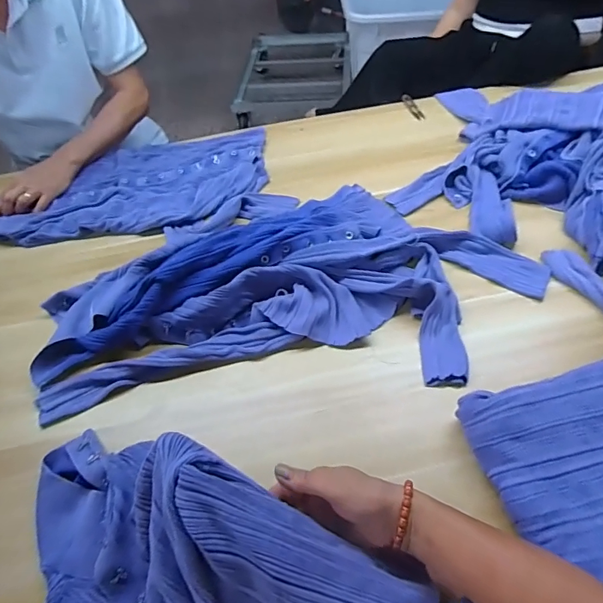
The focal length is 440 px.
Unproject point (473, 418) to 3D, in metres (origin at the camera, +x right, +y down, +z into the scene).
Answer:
(0.193, 0.132, 0.488)

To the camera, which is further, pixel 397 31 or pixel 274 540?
pixel 397 31

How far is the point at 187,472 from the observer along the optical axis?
0.360 m

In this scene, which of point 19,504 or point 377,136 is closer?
point 19,504

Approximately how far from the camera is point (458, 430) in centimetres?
51.5

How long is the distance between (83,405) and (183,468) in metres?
0.284

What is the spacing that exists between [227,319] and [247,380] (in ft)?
0.319

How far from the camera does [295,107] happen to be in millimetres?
2292

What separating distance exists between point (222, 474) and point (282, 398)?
195 mm

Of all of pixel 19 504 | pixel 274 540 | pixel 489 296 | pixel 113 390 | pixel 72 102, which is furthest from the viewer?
pixel 72 102

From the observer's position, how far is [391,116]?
3.197ft

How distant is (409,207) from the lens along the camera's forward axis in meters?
0.762

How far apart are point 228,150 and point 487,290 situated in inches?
22.85

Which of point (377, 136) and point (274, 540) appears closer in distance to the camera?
point (274, 540)

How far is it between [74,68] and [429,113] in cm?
76.7

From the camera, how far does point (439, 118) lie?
0.940 m

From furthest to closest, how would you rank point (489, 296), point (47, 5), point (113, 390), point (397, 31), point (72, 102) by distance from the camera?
point (397, 31) > point (72, 102) > point (47, 5) > point (489, 296) > point (113, 390)

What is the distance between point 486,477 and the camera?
0.473m

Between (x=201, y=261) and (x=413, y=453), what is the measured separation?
387 millimetres

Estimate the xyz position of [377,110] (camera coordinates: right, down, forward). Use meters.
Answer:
(0.172, -0.434, 0.991)

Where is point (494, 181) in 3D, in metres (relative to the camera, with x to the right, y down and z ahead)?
(0.338, -0.211, 0.764)

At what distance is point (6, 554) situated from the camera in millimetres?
468

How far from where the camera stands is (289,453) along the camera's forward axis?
0.534 meters
